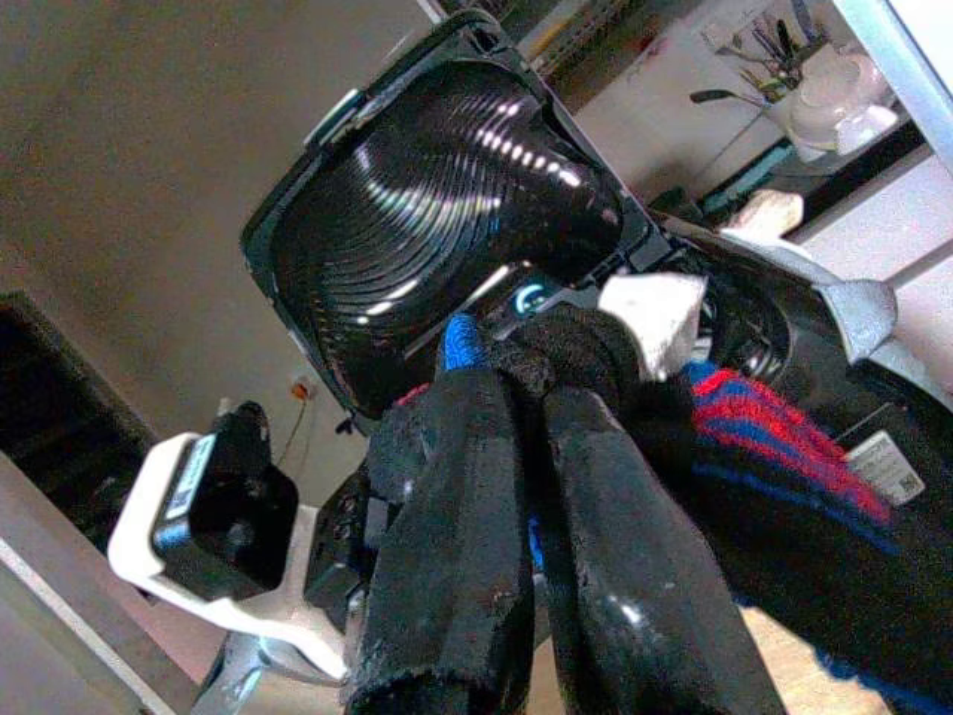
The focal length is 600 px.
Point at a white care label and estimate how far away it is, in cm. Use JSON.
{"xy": [874, 461], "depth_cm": 35.5}
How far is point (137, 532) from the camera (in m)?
0.16
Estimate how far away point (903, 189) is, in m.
0.65
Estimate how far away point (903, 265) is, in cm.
67.1
